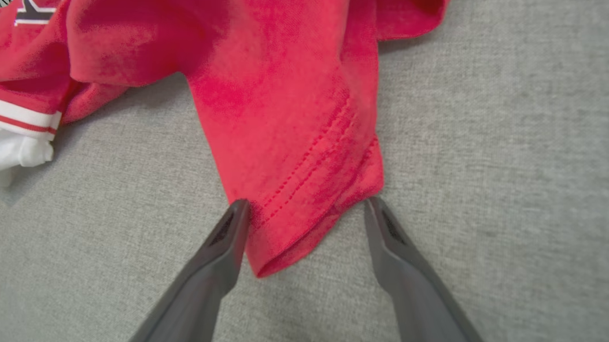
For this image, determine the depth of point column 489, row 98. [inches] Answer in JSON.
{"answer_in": 3}
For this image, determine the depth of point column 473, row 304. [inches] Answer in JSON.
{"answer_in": 3}
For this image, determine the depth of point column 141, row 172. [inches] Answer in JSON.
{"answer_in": 5}
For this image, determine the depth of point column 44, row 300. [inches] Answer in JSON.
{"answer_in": 5}
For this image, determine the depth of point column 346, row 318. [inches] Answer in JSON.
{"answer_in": 3}
